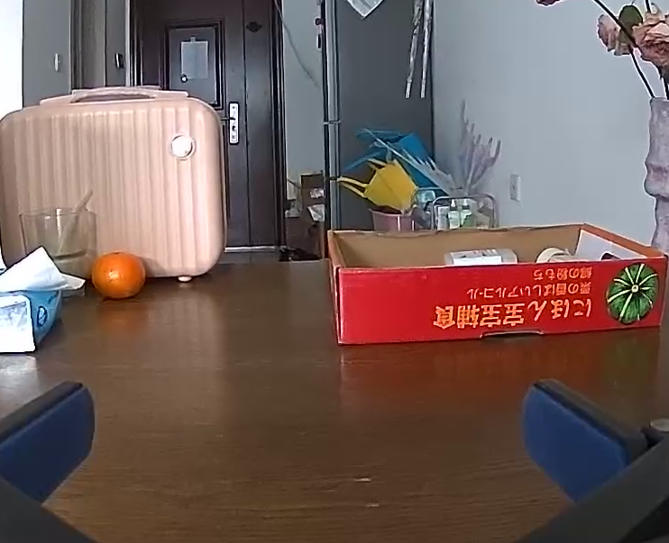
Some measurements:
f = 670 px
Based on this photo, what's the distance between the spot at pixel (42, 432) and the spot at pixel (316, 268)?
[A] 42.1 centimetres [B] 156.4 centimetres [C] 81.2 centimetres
[C]

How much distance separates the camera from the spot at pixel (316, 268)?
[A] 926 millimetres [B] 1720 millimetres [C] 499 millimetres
[A]

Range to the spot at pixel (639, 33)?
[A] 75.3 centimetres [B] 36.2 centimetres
[A]

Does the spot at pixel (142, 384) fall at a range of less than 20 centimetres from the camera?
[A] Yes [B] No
[B]

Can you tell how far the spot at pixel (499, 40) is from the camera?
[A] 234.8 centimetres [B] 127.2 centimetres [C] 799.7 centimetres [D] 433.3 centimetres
[A]

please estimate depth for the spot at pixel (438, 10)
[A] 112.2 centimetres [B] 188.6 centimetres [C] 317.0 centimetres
[C]

